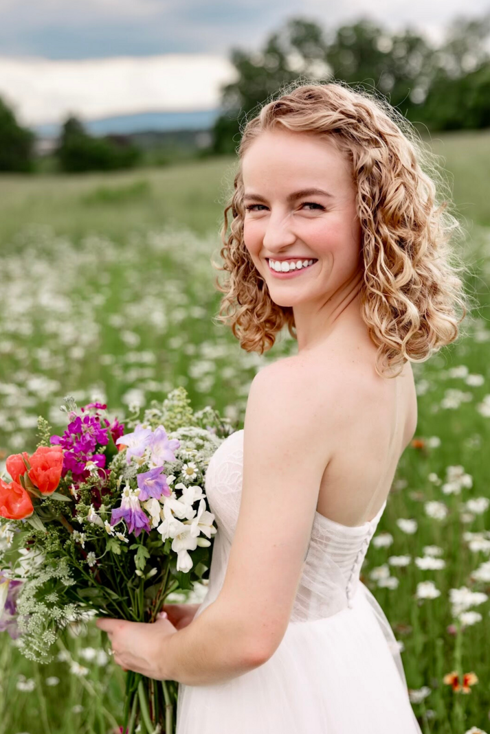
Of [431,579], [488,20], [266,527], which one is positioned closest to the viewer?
[266,527]

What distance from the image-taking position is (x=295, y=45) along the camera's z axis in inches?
1645

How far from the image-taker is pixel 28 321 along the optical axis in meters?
6.54

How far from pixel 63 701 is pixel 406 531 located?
1556 millimetres

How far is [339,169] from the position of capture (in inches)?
56.0

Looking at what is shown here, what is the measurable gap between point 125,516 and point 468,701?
1.64 m

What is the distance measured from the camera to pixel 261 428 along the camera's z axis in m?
1.28

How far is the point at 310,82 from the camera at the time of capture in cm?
176

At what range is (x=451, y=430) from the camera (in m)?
4.44

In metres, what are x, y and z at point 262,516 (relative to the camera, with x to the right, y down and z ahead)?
(0.03, 0.26, 1.28)

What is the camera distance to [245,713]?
153 cm

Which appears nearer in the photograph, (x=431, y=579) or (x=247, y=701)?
(x=247, y=701)

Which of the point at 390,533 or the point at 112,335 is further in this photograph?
the point at 112,335

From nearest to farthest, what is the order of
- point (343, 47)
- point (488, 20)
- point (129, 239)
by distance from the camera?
point (129, 239) < point (343, 47) < point (488, 20)

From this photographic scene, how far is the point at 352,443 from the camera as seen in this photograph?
134 cm

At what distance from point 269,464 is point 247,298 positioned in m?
0.80

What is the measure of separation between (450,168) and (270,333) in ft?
54.0

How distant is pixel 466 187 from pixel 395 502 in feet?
44.9

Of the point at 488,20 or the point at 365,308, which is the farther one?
the point at 488,20

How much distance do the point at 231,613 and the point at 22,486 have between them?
477mm

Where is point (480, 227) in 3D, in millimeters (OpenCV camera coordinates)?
(3899, -2314, 12359)

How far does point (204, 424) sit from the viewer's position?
202 centimetres

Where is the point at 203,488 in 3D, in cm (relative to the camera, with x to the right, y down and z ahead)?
(-9, 27, 162)
